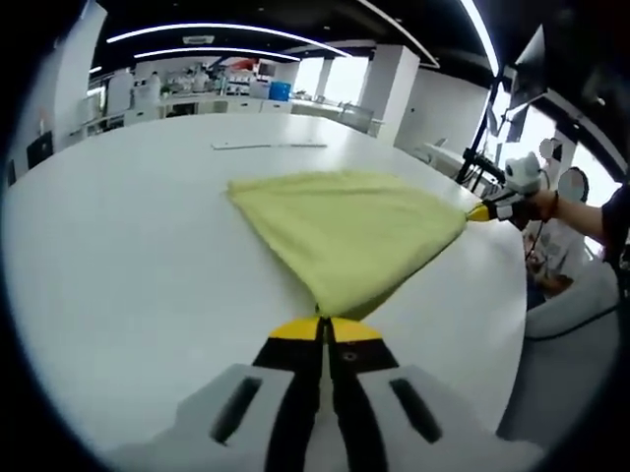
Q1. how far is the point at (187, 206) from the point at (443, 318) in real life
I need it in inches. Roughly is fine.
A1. 12

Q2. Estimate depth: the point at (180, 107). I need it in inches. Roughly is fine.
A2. 117

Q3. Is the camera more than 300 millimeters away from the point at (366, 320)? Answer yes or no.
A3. No.

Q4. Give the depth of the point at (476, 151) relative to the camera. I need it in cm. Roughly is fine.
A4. 70

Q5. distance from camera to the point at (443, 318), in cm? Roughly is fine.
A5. 16

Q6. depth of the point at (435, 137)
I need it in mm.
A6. 3746

